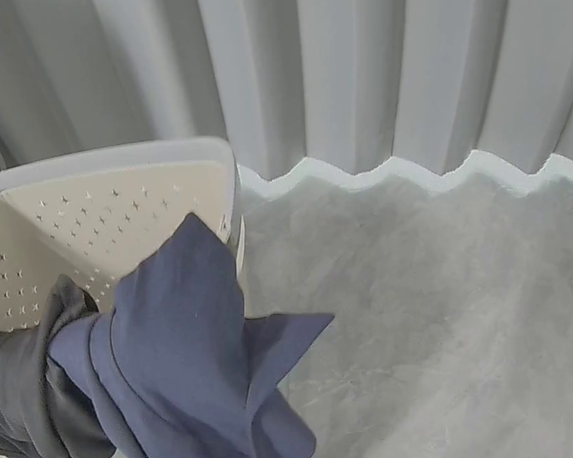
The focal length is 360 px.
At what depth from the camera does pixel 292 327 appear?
0.742 feet

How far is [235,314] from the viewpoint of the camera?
8.69 inches

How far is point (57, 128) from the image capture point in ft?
2.560

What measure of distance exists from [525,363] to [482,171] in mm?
523

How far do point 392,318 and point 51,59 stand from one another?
841 mm

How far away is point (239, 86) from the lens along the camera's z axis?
75.5 cm

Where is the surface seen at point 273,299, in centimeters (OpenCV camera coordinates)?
(-2.1, 12.7, 65.6)

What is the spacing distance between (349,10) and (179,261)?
63.3 cm

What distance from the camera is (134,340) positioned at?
7.13 inches

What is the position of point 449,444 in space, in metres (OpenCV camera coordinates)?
(0.247, 0.290, 0.447)

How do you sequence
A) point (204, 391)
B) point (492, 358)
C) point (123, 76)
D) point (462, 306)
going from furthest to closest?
point (123, 76) → point (462, 306) → point (492, 358) → point (204, 391)

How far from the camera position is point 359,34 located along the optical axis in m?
0.667

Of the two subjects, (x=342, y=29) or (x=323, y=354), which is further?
(x=342, y=29)

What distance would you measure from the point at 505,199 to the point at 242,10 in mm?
697

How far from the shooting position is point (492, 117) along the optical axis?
2.725ft

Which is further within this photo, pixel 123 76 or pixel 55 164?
pixel 123 76

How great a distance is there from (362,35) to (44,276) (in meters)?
0.703

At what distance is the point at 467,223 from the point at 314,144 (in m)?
0.382

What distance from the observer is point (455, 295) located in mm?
643

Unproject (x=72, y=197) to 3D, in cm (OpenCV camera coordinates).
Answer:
(-27.5, -5.2, 42.6)

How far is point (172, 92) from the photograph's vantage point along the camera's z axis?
0.735m

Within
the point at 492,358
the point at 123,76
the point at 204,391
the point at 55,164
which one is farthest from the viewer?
the point at 123,76

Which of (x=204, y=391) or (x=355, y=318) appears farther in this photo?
(x=355, y=318)
